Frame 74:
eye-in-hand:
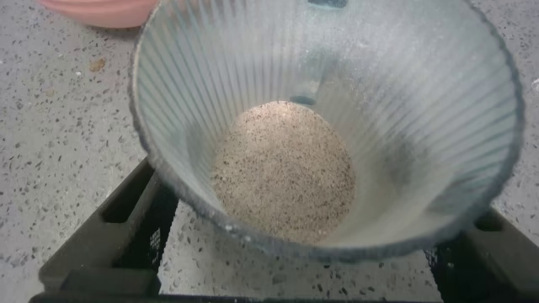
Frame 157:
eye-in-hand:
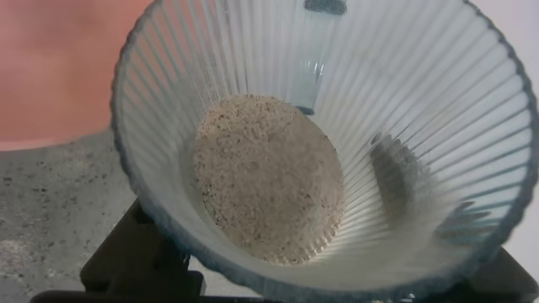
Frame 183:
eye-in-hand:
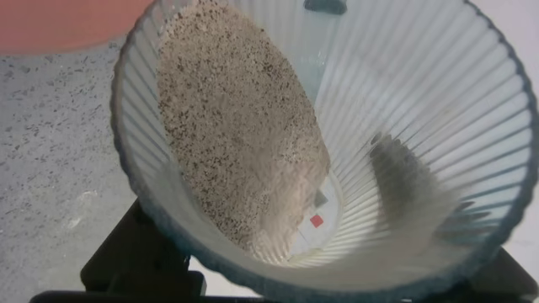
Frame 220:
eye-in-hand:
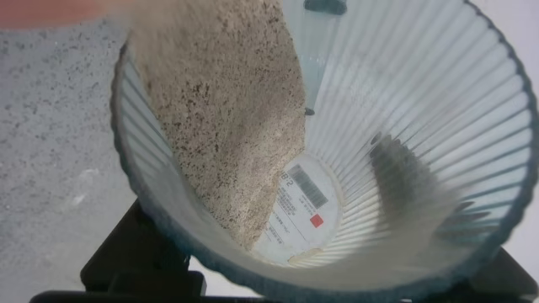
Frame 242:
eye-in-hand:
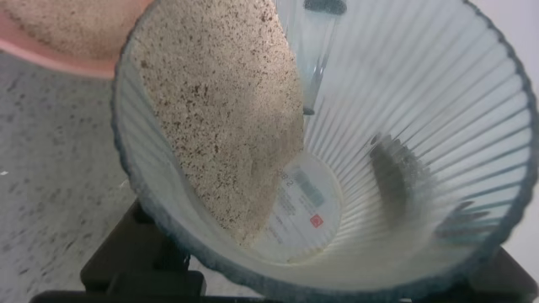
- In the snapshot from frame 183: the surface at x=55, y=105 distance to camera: 0.181 meters
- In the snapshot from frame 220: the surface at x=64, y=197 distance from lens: 0.276 meters
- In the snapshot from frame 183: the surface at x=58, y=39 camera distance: 0.081 meters
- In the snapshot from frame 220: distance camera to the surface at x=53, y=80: 0.180 meters
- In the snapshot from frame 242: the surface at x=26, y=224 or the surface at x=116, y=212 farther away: the surface at x=116, y=212
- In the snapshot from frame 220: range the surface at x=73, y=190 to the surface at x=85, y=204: 0.054 meters
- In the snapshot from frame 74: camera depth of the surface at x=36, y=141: 0.165 meters
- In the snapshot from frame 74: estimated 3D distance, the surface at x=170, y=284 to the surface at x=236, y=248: 0.037 meters
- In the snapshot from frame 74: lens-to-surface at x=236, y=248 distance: 0.144 meters
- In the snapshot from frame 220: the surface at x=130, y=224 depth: 0.078 meters
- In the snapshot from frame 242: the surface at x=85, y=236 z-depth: 0.183 meters
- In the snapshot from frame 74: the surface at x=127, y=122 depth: 0.172 meters
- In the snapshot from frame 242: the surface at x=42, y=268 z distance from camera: 0.166 meters
